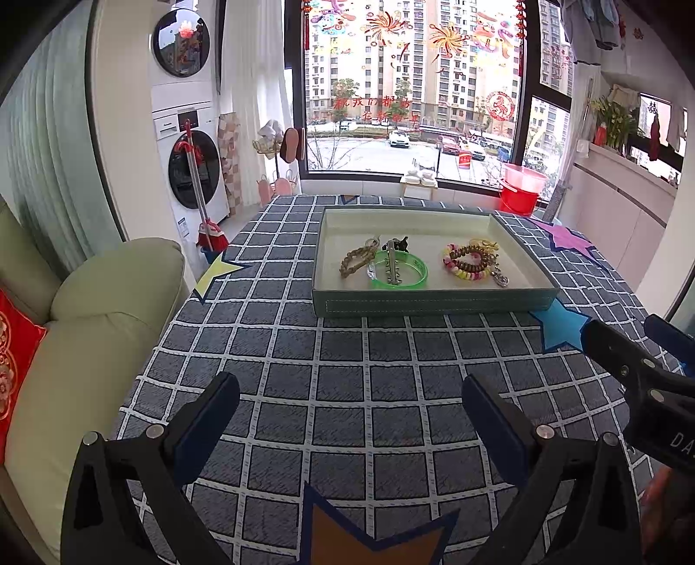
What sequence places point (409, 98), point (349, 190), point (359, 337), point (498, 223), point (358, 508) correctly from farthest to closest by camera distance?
point (349, 190) → point (409, 98) → point (498, 223) → point (359, 337) → point (358, 508)

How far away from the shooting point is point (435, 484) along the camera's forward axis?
0.469 feet

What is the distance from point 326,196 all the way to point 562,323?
474mm

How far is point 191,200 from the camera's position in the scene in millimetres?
1304

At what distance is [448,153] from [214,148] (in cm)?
172.2

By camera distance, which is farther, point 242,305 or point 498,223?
point 498,223

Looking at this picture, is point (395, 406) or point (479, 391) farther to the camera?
point (395, 406)

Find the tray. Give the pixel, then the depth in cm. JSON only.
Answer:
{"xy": [435, 302], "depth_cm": 25.4}

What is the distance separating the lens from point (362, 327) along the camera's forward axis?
0.256 m

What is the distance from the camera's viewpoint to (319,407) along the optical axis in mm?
192

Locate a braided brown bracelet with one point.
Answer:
(357, 262)

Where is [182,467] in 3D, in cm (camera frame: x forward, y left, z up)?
(5.6, 4.9, -5.0)

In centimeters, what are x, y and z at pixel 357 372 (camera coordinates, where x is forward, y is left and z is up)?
(21.7, -0.6, -6.3)

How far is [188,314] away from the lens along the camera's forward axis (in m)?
0.266

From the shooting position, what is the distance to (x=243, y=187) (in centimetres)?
177.4

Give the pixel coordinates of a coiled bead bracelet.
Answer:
[467,263]

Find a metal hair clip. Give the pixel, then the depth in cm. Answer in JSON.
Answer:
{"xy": [392, 265], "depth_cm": 30.9}

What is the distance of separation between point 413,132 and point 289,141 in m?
0.948

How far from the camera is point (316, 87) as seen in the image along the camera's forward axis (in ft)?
5.100

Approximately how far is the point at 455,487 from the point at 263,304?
0.250 metres

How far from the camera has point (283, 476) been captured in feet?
0.488
